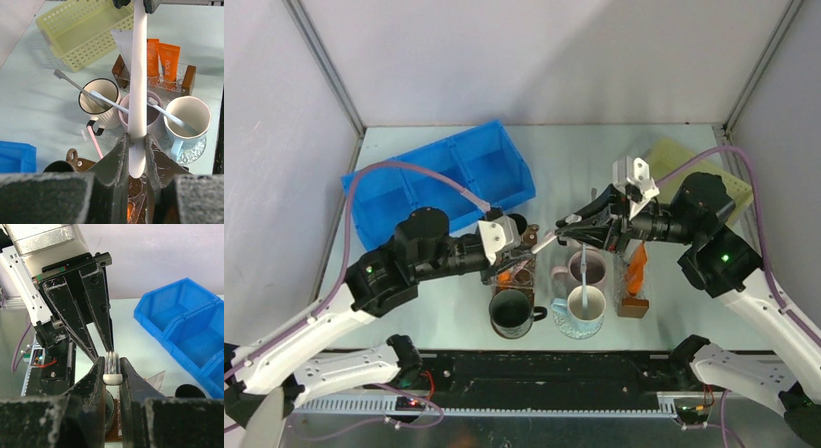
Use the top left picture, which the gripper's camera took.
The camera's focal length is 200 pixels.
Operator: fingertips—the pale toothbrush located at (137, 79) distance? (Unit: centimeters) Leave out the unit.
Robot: 4.3
